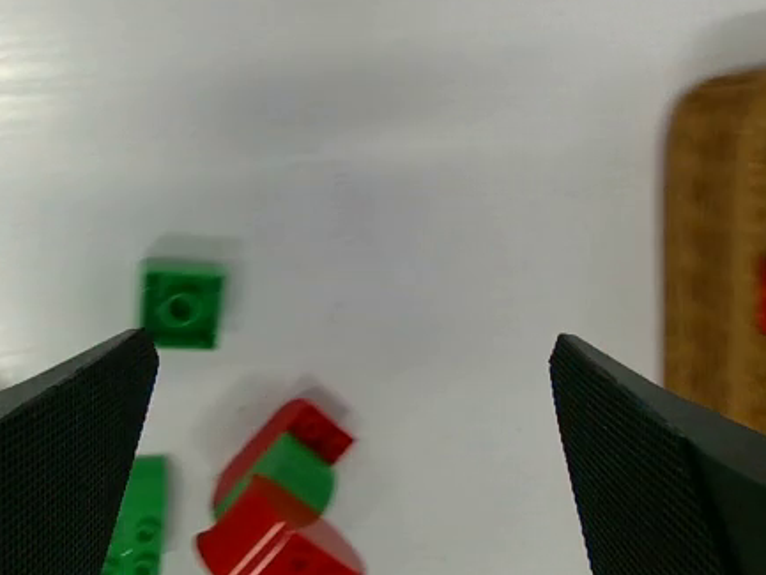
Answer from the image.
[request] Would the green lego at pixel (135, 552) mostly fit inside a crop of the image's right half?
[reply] no
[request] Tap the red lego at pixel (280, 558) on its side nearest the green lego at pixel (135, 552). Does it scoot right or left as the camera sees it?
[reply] right
